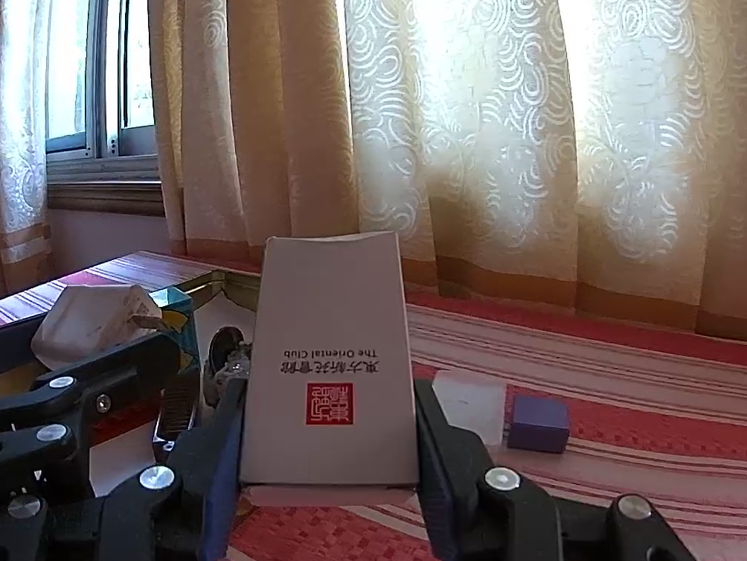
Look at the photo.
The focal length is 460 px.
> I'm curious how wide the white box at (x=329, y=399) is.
3.9 centimeters
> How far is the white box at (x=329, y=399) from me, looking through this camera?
10.3 centimeters
